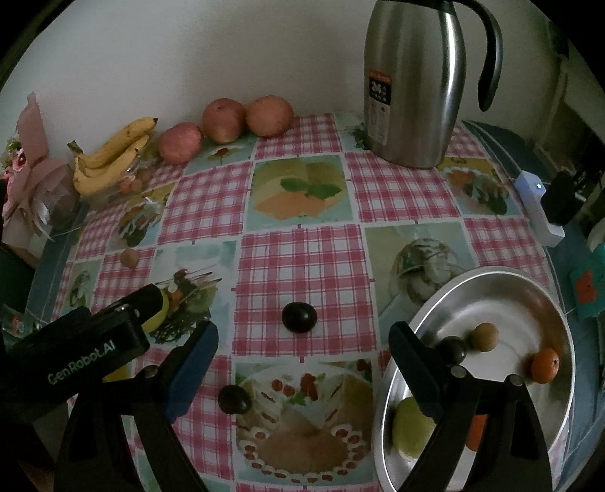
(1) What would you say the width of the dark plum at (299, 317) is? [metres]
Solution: 0.028 metres
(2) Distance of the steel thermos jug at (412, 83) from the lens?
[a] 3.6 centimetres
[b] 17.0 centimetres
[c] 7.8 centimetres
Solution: b
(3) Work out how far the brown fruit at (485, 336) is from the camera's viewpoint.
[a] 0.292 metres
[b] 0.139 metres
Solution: b
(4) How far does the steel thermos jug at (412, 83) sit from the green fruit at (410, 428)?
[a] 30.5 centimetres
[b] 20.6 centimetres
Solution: a
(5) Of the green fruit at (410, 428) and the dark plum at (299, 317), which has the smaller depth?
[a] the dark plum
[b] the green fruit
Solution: b
